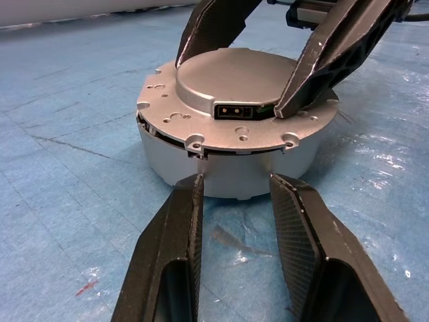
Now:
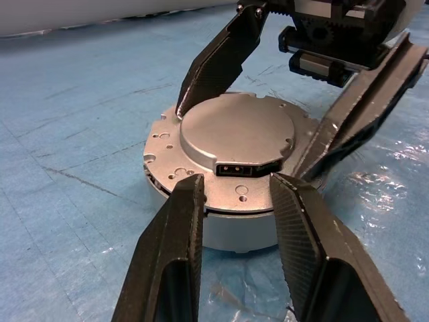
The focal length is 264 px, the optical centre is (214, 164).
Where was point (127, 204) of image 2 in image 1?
[120, 164]
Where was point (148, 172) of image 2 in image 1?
[142, 118]
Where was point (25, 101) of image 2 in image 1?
[13, 82]
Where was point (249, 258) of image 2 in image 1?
[248, 205]
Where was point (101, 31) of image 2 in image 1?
[91, 24]
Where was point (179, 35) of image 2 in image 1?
[170, 25]
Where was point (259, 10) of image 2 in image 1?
out of view
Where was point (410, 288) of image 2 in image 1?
[412, 226]
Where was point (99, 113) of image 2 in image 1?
[90, 90]
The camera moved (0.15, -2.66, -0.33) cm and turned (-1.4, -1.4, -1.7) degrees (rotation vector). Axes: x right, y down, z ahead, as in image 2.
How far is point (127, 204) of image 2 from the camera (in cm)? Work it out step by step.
Same point in image 1: (120, 164)
Lens distortion: small
Without the rotation = (120, 164) rotated by (1.4, 1.4, 1.7) degrees = (127, 155)
Shift in y = 155 - 204 = -49 px
Pixels from centre = 155 - 164 = -9 px
Depth = (focal length * move down - pixels from centre * move ahead) / shift = (264 * (-2.66) - (-9) * (-0.33)) / (-49) = (-702.24 - 2.97) / (-49) = -705.21 / (-49) = 14.4 cm
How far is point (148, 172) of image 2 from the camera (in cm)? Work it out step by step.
Same point in image 1: (142, 118)
Lens distortion: small
Without the rotation = (142, 118) rotated by (1.4, 1.4, 1.7) degrees = (150, 110)
Shift in y = 110 - 172 = -62 px
Pixels from centre = 110 - 164 = -54 px
Depth = (focal length * move down - pixels from centre * move ahead) / shift = (264 * (-2.66) - (-54) * (-0.33)) / (-62) = (-702.24 - 17.82) / (-62) = -720.06 / (-62) = 11.6 cm
